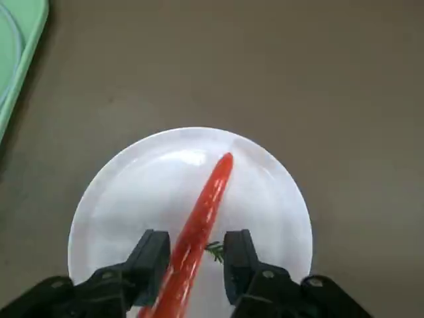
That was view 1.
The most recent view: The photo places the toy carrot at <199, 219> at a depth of 19.8 cm.
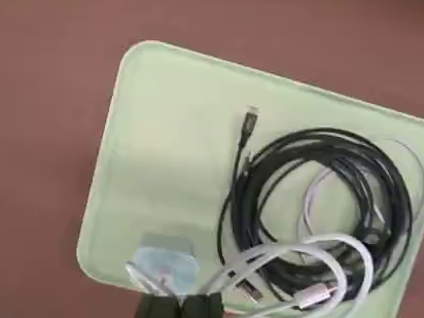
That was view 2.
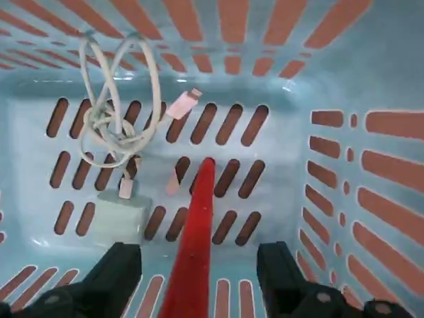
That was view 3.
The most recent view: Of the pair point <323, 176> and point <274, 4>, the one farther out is point <323, 176>.
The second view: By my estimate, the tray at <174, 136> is 44.1 cm from the camera.
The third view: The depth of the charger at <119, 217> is 23.3 cm.
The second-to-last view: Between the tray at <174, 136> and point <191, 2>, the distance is 14.3 cm.
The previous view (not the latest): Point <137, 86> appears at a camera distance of 43.5 cm.
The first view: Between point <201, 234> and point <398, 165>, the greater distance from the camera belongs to point <398, 165>.
